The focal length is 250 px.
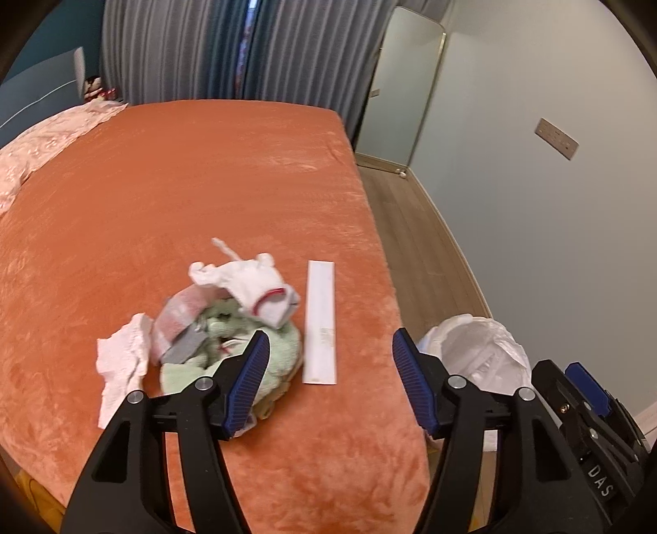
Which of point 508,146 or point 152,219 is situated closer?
point 152,219

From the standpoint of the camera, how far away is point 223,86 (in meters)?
1.412

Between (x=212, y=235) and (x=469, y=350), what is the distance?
0.568m

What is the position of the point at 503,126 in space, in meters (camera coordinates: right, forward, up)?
(0.922, 0.952, 0.743)

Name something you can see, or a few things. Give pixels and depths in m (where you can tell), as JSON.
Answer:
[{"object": "orange bedspread", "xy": [205, 197], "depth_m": 0.524}, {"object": "red-edged band", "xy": [259, 292]}, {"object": "tall mirror", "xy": [394, 90]}, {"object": "pale green fuzzy cloth", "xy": [230, 341], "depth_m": 0.301}, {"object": "reddish clear plastic wrapper", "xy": [181, 316]}, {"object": "crumpled white tissue", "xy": [123, 362], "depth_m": 0.228}]

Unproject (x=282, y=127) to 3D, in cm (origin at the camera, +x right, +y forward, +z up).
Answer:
(-19.1, 90.8, 56.6)

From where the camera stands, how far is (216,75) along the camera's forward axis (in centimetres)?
133.2

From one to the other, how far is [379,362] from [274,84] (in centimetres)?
192.8

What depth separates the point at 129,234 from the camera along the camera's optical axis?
1.320ft

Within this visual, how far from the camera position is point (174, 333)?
0.261 metres

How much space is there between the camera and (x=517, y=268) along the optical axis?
933 mm

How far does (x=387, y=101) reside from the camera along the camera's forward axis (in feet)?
5.386

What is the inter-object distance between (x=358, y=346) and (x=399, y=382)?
0.276ft

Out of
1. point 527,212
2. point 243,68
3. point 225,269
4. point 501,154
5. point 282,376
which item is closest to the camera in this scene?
point 282,376

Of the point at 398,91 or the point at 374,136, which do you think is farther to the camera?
the point at 374,136

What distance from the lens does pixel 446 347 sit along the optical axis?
0.452 m

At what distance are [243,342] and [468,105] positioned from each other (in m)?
1.756

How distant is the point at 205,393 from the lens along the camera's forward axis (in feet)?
0.228
